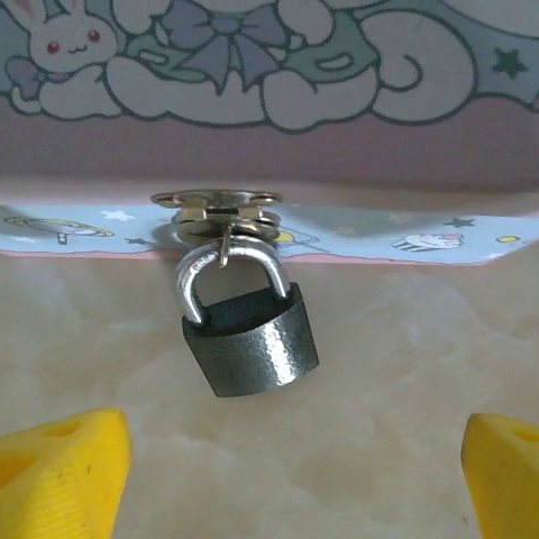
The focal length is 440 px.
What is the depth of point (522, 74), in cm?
7.2
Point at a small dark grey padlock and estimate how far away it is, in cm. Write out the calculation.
Location: (253, 338)
Edges: (184, 331), (303, 298)
Apparent size = √((303 - 184)² + (331 - 298)²) = 123 px
True size ≈ 3.2 cm
Depth = focal length × true size / apparent size = 440 × 3.2 / 123 = 11.4 cm
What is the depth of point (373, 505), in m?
0.129
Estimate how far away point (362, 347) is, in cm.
13.7
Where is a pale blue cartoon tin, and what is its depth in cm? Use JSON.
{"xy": [300, 67], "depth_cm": 7.1}
